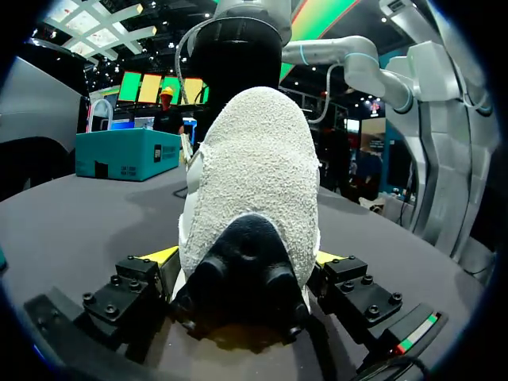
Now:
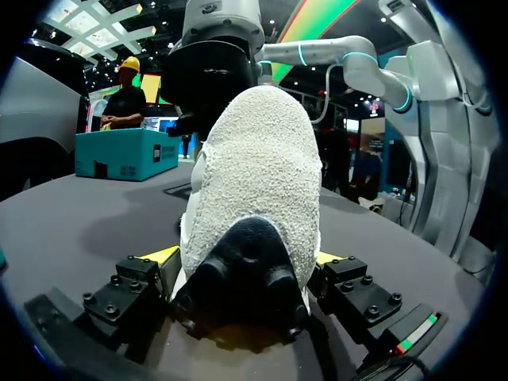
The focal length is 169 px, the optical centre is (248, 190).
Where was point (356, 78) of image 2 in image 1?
[357, 79]
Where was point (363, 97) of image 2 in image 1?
[363, 97]
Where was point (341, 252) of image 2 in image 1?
[341, 253]
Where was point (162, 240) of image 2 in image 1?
[164, 241]
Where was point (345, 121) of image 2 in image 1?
[346, 121]
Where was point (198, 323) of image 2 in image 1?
on the gripper
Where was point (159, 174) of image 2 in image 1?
[160, 174]
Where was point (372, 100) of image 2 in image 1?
[373, 100]
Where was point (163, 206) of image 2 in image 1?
[165, 207]
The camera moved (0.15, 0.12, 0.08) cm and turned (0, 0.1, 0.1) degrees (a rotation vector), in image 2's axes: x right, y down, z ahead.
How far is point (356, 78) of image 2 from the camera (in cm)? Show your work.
Same point in image 1: (357, 79)
Lens distortion: too large to triangulate
Depth by eye ~ 33.8 cm
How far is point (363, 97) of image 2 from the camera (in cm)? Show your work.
Same point in image 1: (363, 97)
Lens distortion: too large to triangulate
Depth by eye ~ 333.9 cm
